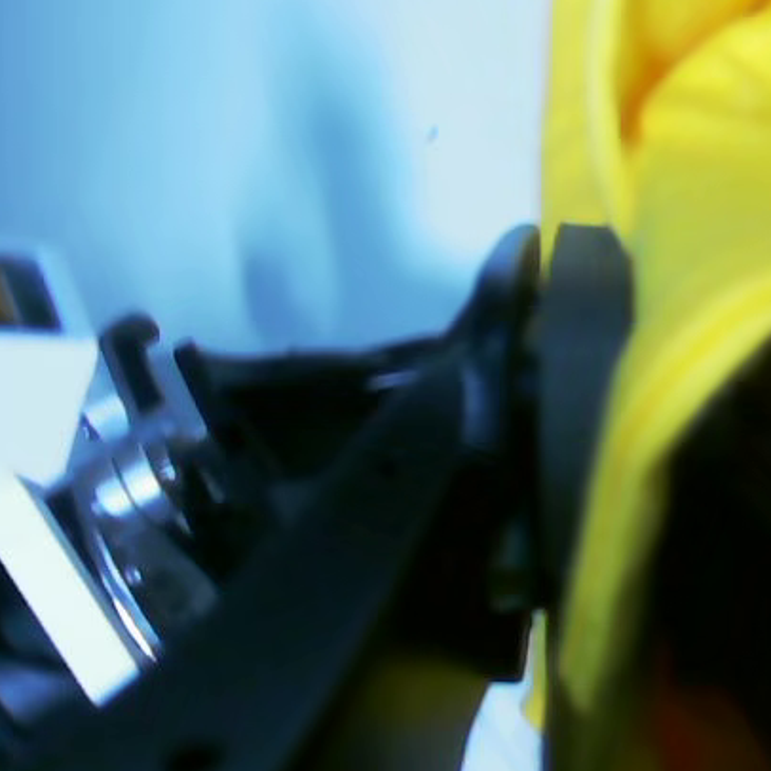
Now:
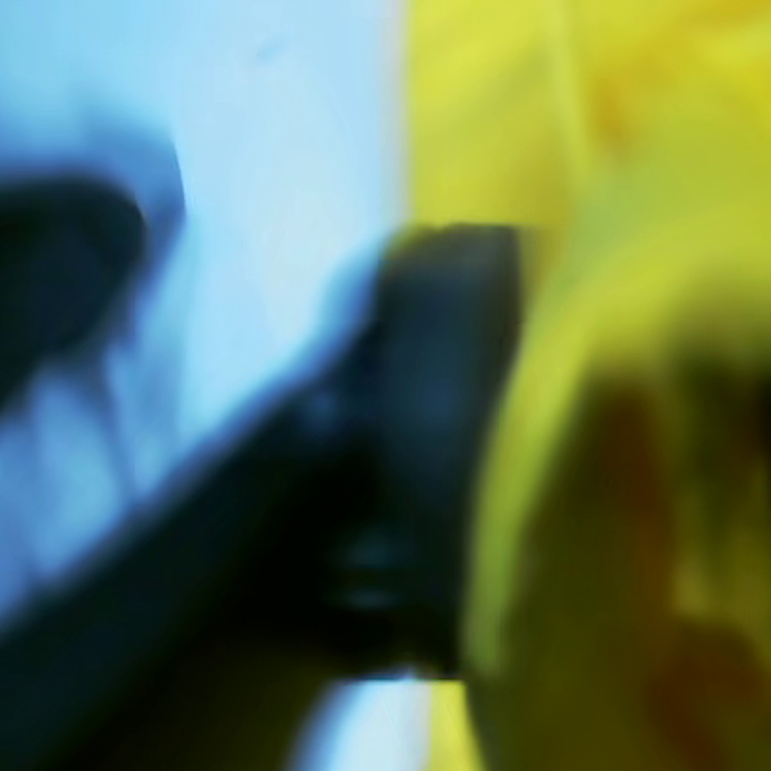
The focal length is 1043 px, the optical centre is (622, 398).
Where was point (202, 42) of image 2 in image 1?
[368, 141]
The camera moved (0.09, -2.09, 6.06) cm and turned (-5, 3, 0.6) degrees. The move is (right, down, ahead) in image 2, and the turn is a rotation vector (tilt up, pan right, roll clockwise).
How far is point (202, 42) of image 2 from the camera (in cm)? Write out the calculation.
Same point in image 1: (368, 141)
Lens distortion: small
Without the rotation = (368, 141) rotated by (5, -3, -0.6) degrees = (299, 41)
Shift in x = 299 - 202 = 97 px
Pixels from centre = 299 - 622 = -323 px
Depth = (focal length * move right - pixels from centre * move ahead) / shift = (1043 * 0.09 - (-323) * 6.06) / 97 = (93.87 - (-1957.38)) / 97 = 2051.25 / 97 = 21.1 cm
